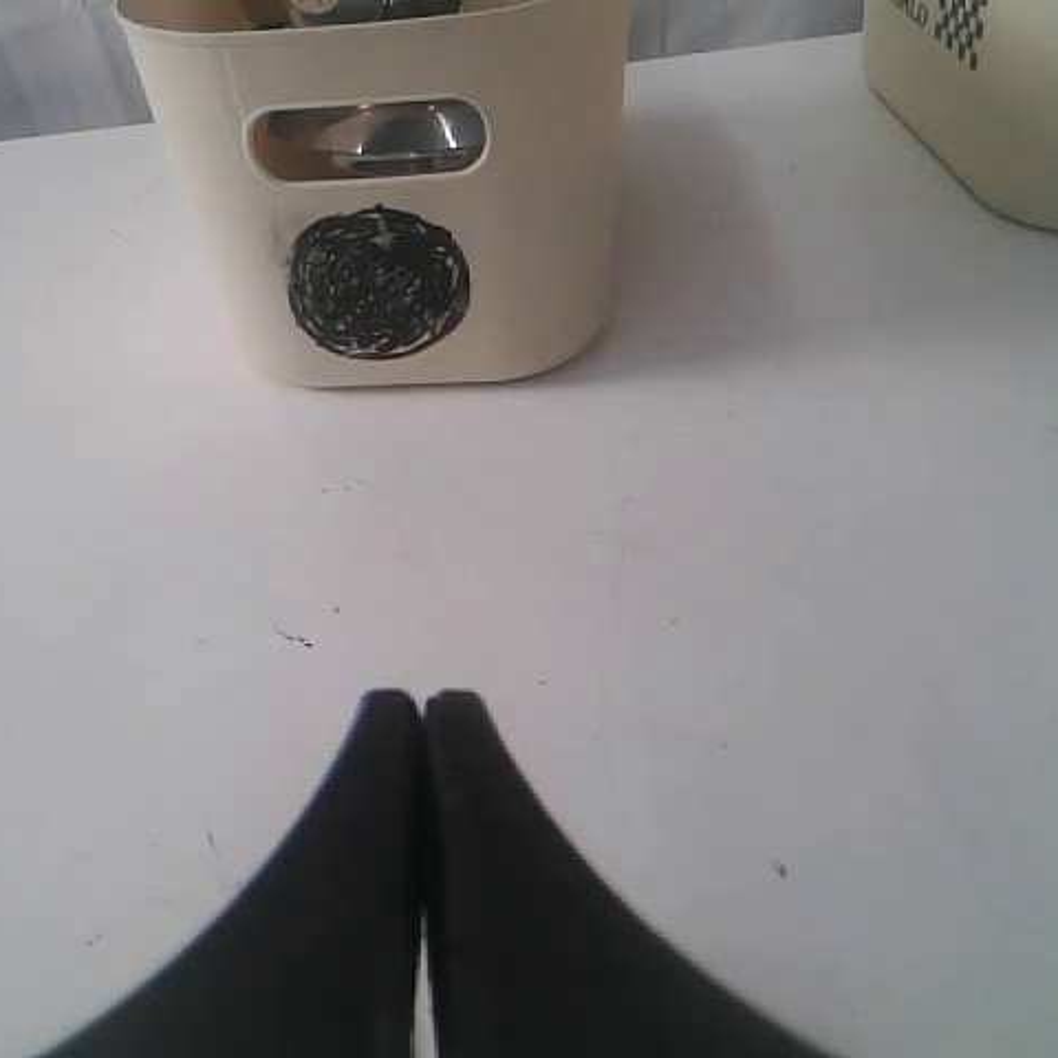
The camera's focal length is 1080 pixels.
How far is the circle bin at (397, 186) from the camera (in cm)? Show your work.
Real size ≈ 15.3 cm
Edge pixels: (186, 192), (613, 192)
Size in pixels = 613 - 186 = 427 px
Distance = focal length * real size / size in pixels = 1080 * 15.3 / 427 = 38.7 cm
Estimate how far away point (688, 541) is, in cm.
34.6
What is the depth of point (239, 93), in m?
0.35
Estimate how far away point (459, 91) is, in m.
0.34
